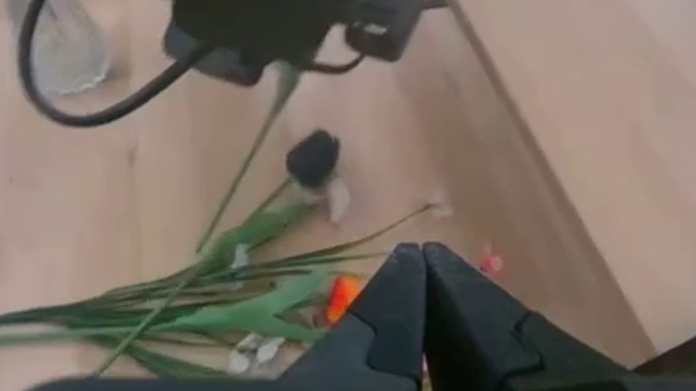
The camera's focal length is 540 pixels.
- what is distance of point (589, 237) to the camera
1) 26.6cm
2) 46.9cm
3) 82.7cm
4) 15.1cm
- 1
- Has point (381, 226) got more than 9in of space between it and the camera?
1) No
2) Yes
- 2
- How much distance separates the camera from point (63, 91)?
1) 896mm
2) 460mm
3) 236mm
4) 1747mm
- 2
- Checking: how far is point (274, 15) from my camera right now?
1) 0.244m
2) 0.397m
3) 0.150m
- 1
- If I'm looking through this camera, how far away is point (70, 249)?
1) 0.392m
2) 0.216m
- 1
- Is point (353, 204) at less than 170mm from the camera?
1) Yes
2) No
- 2
